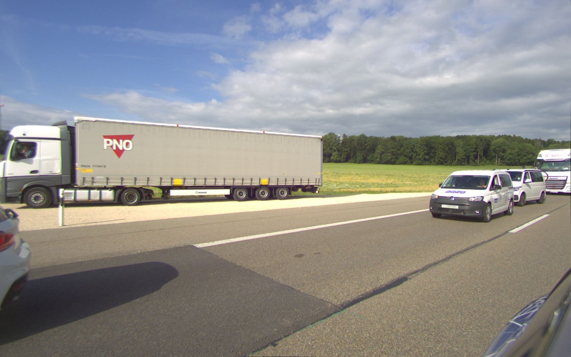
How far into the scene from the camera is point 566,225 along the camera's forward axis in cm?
900

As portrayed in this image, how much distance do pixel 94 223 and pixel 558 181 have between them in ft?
110

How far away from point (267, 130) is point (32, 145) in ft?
39.6

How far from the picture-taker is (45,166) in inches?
521

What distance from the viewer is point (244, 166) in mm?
17229

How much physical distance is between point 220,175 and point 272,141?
3.78 metres

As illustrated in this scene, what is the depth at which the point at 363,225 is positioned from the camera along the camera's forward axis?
9.03 m

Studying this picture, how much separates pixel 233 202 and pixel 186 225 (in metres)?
7.61

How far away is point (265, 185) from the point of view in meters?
17.9

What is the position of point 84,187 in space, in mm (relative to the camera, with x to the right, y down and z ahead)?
(-9631, 605, 14384)

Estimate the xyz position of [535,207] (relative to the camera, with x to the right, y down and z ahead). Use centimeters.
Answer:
(1209, 151, 1409)

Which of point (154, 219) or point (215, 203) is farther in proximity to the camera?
point (215, 203)

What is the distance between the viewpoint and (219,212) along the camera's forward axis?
1203 cm

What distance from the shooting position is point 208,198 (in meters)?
19.9

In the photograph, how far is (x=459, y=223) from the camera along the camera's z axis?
30.8 ft

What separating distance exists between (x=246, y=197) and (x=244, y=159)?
13.8ft

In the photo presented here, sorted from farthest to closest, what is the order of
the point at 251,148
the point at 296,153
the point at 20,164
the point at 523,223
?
the point at 296,153 > the point at 251,148 > the point at 20,164 > the point at 523,223

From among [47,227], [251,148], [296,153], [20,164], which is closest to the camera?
[47,227]

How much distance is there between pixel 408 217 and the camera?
10823 mm

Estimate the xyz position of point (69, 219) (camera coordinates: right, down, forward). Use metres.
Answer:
(-7.14, 1.44, 9.92)

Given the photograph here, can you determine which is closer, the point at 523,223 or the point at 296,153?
the point at 523,223

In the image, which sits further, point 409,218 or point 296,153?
point 296,153

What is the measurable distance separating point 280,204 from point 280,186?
2.96 meters
